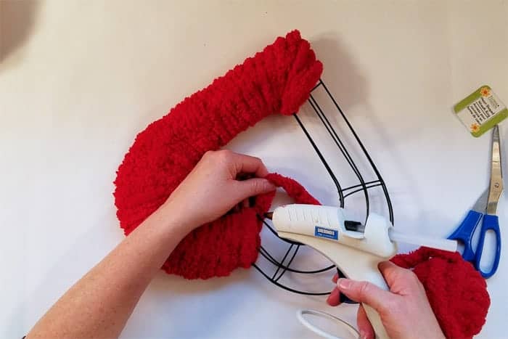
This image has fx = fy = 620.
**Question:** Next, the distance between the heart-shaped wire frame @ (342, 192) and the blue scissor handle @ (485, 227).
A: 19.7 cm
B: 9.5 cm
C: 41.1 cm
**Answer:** A

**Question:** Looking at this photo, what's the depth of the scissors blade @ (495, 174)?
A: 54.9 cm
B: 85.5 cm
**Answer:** B

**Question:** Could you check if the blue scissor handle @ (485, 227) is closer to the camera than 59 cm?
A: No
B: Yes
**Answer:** A

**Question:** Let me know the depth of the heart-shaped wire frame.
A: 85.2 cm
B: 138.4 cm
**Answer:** A

